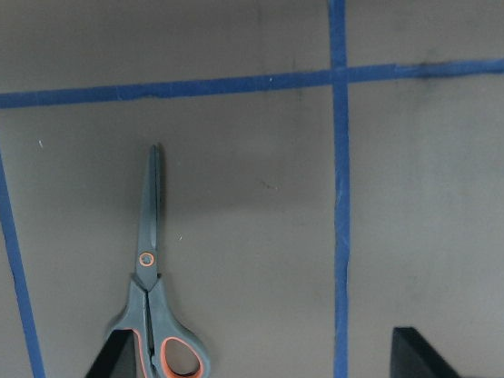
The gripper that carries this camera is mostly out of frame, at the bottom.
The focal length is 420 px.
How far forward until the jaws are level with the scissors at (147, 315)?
0.153 m
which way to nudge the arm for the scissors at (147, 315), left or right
Left
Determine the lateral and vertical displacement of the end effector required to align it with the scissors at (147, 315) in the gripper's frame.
Left by 0.073 m; down by 0.031 m
